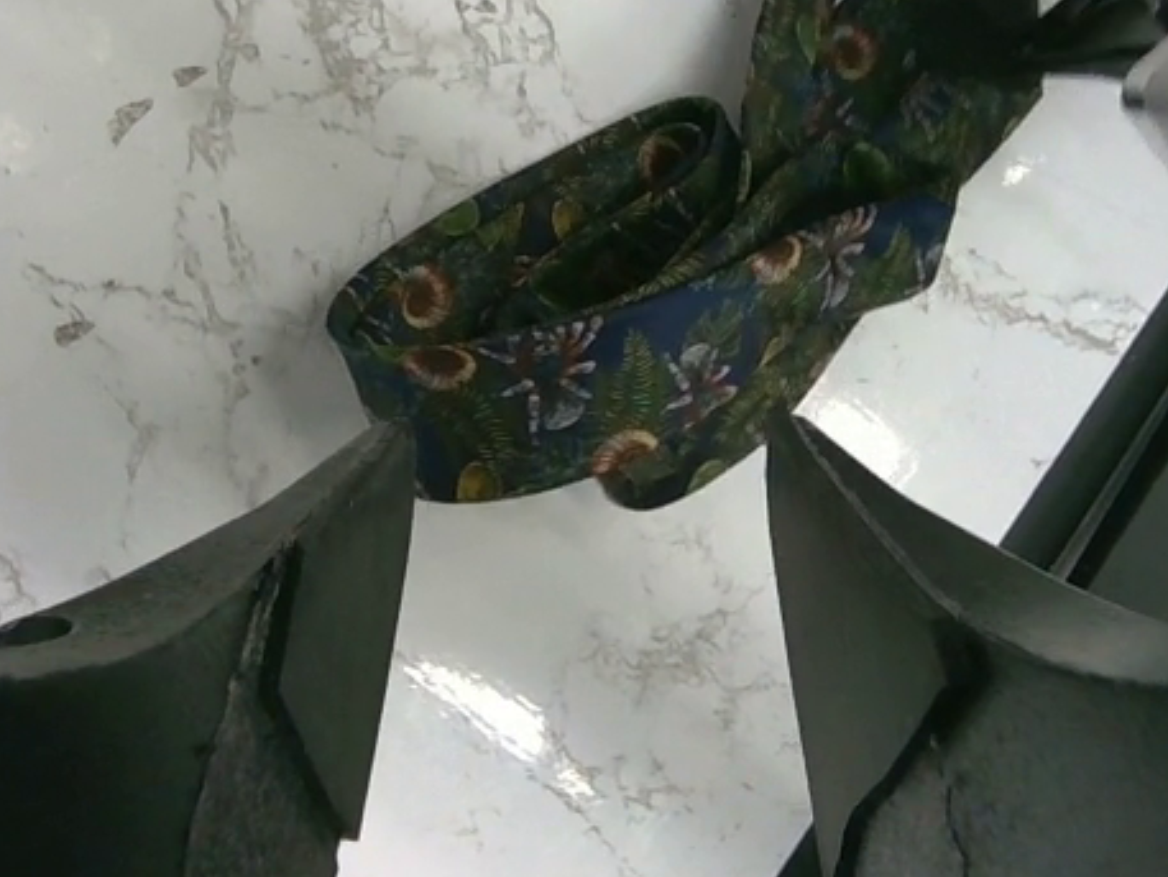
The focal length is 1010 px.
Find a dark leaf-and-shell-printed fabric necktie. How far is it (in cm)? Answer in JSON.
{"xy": [609, 320], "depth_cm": 23.7}
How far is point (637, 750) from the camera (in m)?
0.320
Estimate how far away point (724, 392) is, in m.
0.261
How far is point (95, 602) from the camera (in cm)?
8.4
